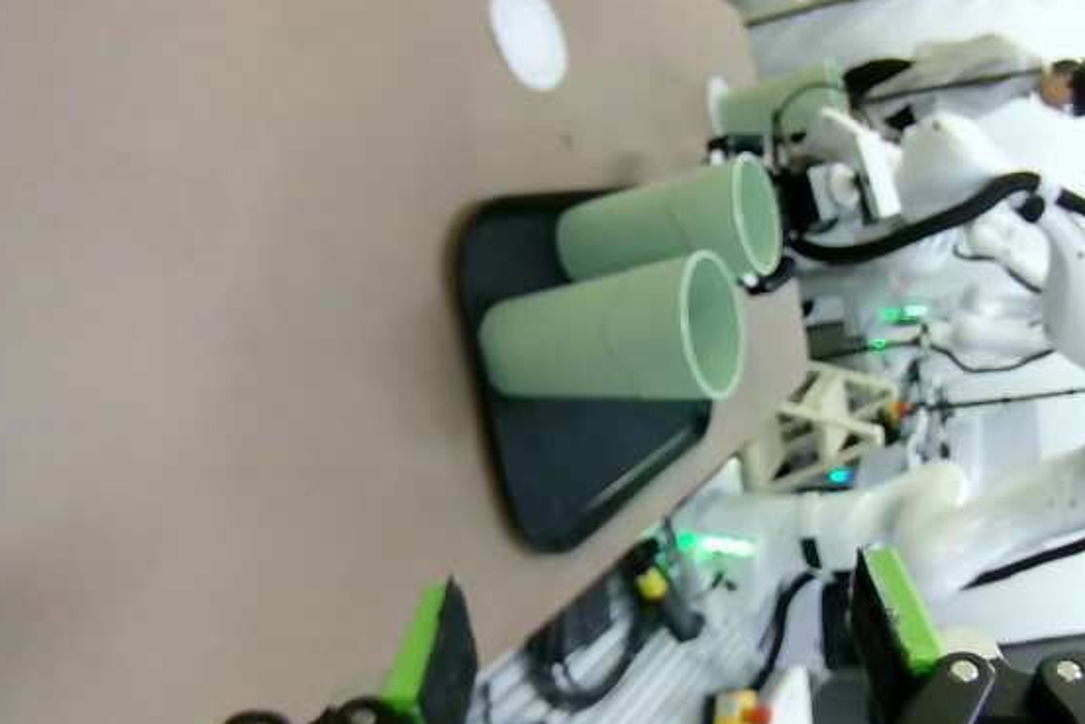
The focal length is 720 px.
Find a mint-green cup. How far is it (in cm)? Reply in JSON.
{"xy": [652, 332], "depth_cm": 39.1}
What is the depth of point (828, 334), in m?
2.73
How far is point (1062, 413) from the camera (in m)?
2.34
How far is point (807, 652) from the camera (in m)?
2.44
